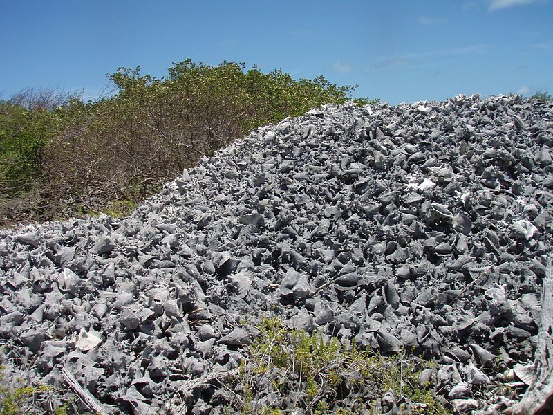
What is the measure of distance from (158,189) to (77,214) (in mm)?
1193

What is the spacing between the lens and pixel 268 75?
9.74m

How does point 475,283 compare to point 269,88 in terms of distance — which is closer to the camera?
point 475,283

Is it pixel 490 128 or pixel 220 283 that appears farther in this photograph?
pixel 490 128

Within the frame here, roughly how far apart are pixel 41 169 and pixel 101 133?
3.86 ft

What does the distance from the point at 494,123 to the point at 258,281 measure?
2.73 m

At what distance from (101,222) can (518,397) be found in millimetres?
2972

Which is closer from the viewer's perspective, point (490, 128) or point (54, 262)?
point (54, 262)

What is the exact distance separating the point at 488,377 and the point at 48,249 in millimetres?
2727

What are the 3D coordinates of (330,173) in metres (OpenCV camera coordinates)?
(0.40, -0.25, 3.95)

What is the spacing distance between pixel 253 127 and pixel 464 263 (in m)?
5.13

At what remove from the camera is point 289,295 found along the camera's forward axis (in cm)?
296

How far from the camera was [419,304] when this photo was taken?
2875mm

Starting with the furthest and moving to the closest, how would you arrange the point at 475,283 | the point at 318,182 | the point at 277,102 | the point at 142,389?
the point at 277,102, the point at 318,182, the point at 475,283, the point at 142,389

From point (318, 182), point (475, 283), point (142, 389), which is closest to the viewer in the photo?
point (142, 389)

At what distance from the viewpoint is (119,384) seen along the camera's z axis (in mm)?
2354

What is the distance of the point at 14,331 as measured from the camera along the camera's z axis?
8.83ft

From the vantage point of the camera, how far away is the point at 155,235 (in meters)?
3.48

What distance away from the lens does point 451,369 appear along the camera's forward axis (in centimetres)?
253

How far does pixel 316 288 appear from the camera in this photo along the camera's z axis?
9.80 feet

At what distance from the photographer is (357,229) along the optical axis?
134 inches

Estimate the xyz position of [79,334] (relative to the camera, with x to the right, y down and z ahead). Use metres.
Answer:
(-0.96, 0.62, 2.59)

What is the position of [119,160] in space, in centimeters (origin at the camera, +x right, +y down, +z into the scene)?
(-239, -71, 811)
